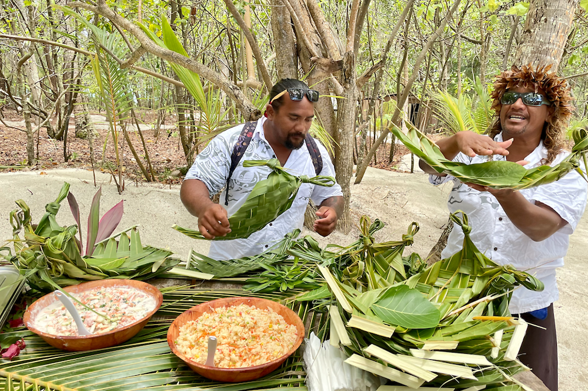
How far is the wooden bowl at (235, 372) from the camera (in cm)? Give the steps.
Edge pixels: (167, 338), (303, 338)
True size across the line of sight ≈ 37.6 cm
Size in pixels = 303 - 167 = 136 px
Focal length ≈ 390 px
Depth = focal length · true size / size in pixels = 390 · 37.6 / 136 = 107.8 cm
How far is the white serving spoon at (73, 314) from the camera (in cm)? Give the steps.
Edge pixels: (58, 289), (85, 335)
True size across the line of sight ≈ 14.6 cm
Size in pixels = √((85 - 58)² + (335 - 289)²) = 53 px
Depth = focal length · true size / size in pixels = 390 · 14.6 / 53 = 107.4 cm
